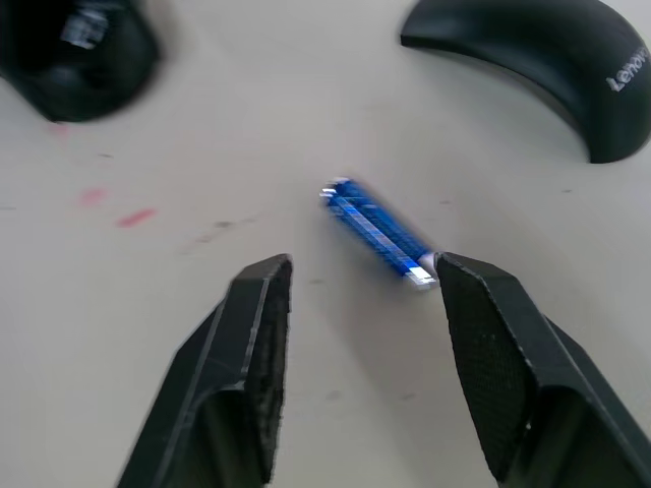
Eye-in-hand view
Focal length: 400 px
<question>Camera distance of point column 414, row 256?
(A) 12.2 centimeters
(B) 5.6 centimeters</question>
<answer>(A)</answer>
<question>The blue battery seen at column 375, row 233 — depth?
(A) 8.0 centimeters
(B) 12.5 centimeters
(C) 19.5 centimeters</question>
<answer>(B)</answer>
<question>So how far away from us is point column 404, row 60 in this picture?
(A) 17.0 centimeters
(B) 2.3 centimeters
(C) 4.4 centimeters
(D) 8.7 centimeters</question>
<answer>(A)</answer>
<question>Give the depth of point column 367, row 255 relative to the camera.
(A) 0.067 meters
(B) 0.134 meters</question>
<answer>(B)</answer>
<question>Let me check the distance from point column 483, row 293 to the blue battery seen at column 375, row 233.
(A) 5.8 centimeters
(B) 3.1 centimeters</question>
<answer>(A)</answer>
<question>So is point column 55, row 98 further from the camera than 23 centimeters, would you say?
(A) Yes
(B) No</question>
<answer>(B)</answer>
